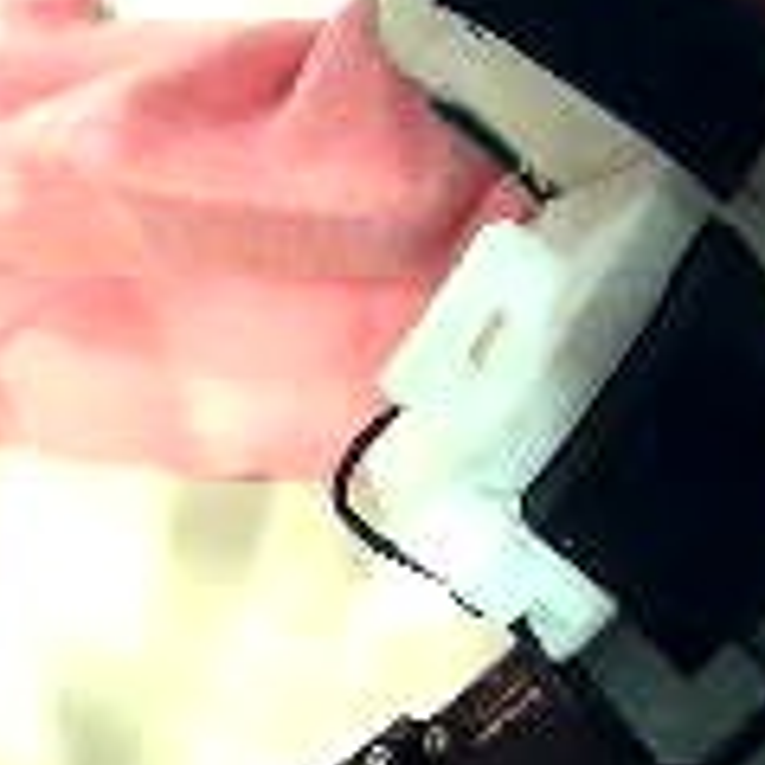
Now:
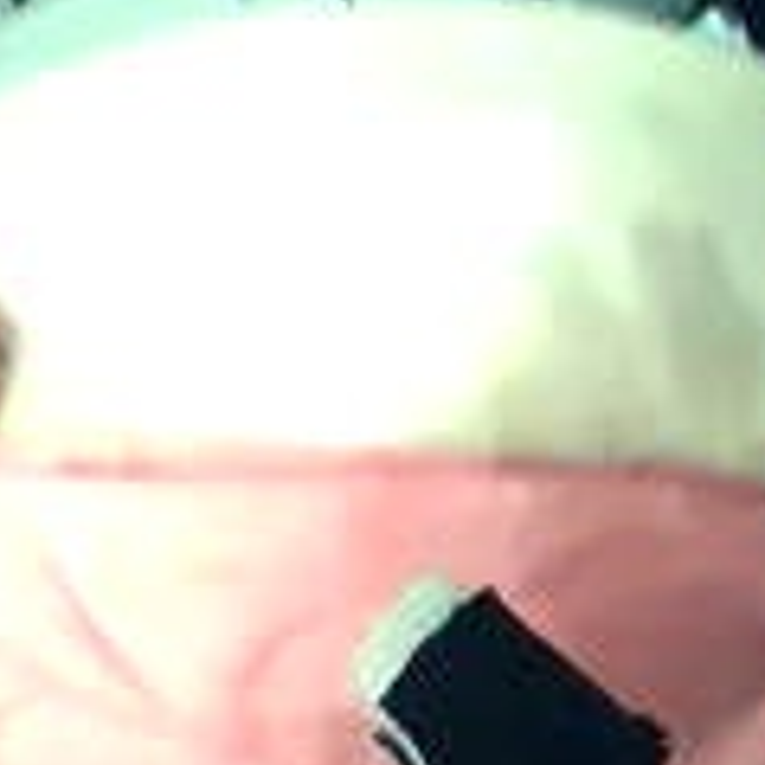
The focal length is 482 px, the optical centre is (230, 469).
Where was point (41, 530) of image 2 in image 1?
[190, 40]
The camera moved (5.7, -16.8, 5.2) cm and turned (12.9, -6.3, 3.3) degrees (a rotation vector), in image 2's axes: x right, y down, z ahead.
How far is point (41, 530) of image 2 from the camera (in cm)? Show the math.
Match in image 1: (190, 40)
Lens distortion: too large to triangulate
Estimated depth: about 15.8 cm
